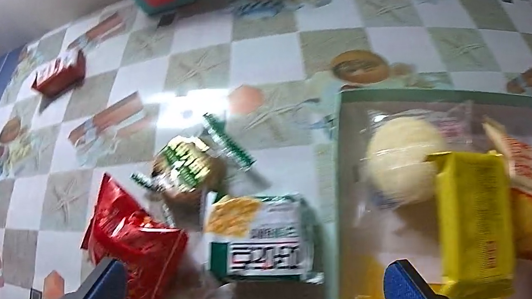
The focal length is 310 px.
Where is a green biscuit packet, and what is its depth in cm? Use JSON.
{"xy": [256, 238], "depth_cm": 18.3}
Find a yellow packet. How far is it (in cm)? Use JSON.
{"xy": [477, 251], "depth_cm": 12.3}
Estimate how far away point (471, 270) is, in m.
0.120
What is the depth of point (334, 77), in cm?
24.5
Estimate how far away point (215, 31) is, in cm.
29.7
